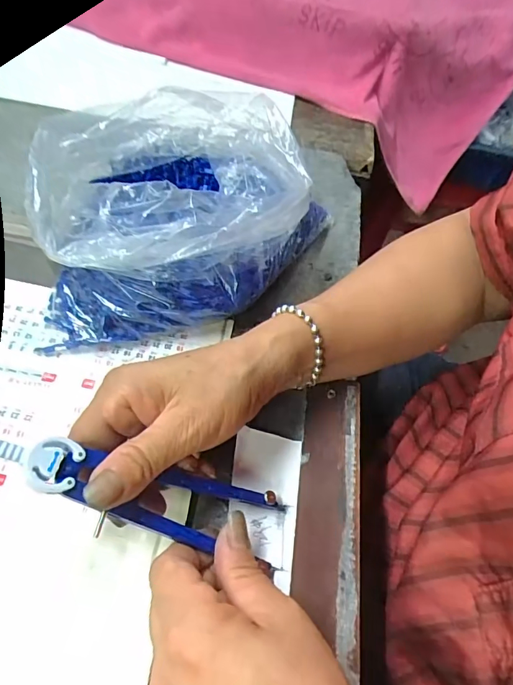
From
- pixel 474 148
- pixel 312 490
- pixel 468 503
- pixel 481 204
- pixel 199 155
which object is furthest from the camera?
pixel 474 148

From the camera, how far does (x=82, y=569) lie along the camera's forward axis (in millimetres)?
240

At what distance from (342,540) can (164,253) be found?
202 mm

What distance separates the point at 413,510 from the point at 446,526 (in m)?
0.080

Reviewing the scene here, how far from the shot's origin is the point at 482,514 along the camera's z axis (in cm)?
20.9

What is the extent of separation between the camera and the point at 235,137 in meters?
0.364

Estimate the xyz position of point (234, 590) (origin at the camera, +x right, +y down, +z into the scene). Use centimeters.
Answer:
(-1.0, 11.5, 20.4)

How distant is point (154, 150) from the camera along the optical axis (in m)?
0.370

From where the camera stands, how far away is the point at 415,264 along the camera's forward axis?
0.305 metres

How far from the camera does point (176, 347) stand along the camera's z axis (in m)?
0.324

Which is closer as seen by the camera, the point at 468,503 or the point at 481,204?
the point at 468,503

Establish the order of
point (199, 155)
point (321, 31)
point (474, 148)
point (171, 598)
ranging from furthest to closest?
1. point (474, 148)
2. point (321, 31)
3. point (199, 155)
4. point (171, 598)

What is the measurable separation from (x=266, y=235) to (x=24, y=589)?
0.837 ft

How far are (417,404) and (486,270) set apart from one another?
0.467ft

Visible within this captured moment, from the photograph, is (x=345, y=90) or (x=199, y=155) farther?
(x=345, y=90)

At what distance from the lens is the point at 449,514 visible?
0.225 metres

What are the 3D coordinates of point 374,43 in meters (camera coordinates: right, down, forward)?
(0.152, -0.382, 0.564)

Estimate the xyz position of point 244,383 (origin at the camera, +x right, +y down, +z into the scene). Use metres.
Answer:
(-0.006, 0.021, 0.232)

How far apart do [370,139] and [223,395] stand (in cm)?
42.9

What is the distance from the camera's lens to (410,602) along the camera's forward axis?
243mm

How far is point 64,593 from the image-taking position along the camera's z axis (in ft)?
0.770

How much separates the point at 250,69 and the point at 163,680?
0.636m

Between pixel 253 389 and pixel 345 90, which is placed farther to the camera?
pixel 345 90
